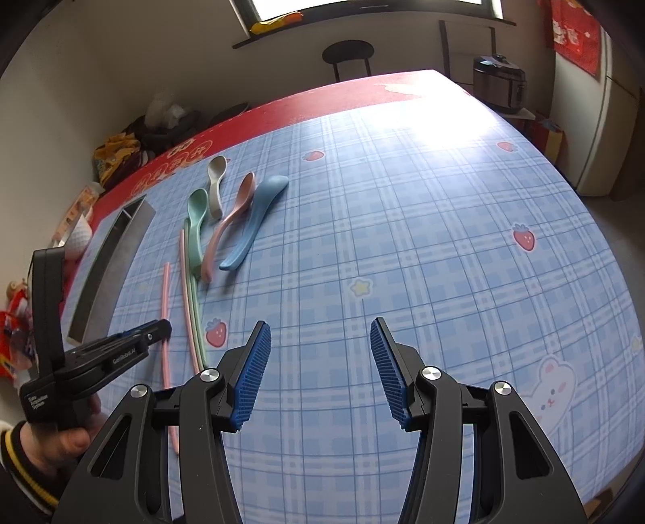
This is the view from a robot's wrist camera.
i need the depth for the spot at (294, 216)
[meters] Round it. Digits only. 0.26
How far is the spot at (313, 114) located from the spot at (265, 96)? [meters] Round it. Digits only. 0.93
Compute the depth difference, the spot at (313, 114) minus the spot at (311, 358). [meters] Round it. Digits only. 0.23
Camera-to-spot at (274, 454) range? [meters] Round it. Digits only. 0.14
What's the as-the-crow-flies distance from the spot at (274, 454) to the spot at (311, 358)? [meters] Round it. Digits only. 0.08
